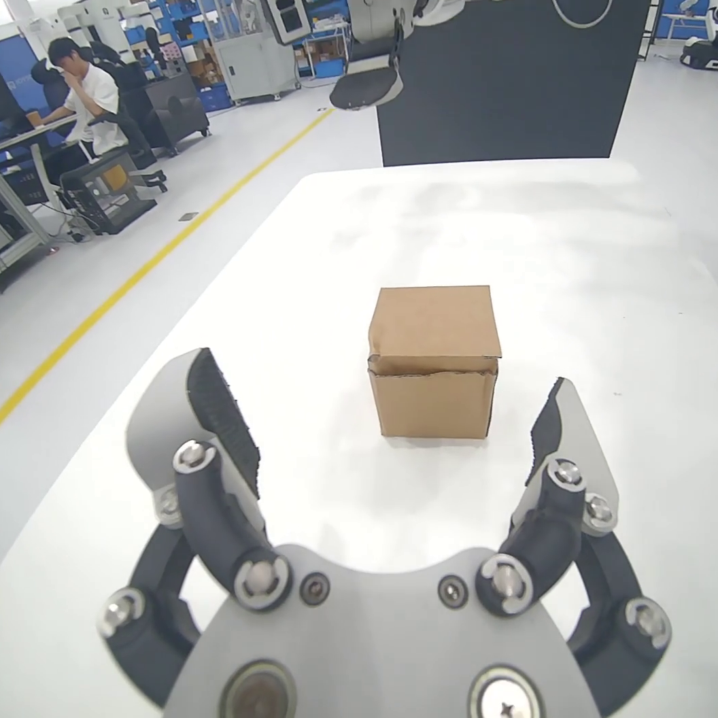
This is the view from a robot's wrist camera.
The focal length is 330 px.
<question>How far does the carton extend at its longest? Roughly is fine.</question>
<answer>approximately 11 cm</answer>
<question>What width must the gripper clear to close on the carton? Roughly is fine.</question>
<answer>approximately 8 cm</answer>
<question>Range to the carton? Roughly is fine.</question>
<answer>approximately 22 cm</answer>
